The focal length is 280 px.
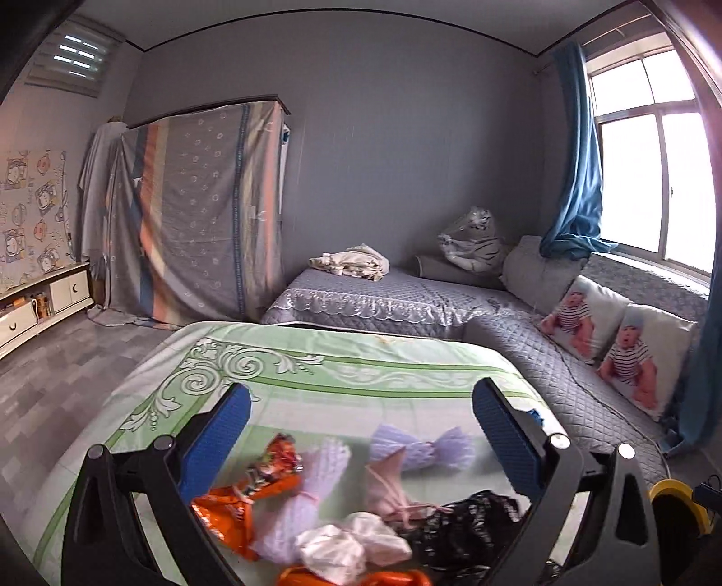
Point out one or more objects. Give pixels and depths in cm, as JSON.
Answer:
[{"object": "green flowered tablecloth", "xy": [317, 374], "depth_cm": 44.6}, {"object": "orange wrapper", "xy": [252, 491], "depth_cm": 18.9}, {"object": "grey quilted sofa", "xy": [564, 360], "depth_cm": 86.5}, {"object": "covered wardrobe", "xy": [198, 212], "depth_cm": 158.2}]

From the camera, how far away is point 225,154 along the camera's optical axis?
1.474 metres

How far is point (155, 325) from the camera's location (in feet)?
5.647

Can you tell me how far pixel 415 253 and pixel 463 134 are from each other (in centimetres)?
114.5

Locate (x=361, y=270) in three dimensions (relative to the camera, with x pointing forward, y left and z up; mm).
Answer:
(1743, 0, 227)

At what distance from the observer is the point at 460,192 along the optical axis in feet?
6.779

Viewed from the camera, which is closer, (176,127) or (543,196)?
(176,127)

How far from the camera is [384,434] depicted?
30.0 centimetres

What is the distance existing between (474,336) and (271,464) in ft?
3.876

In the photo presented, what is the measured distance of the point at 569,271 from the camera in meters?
1.326

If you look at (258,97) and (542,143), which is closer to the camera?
(258,97)

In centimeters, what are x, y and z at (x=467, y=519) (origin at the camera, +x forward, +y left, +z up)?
(18.1, -9.5, -19.1)

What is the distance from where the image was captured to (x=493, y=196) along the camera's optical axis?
6.790 feet

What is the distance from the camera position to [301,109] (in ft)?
5.972

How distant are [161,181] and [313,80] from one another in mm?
1464

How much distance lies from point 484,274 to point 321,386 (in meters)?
1.891

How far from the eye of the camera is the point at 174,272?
168.9 centimetres

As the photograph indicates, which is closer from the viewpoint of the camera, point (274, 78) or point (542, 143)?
point (274, 78)
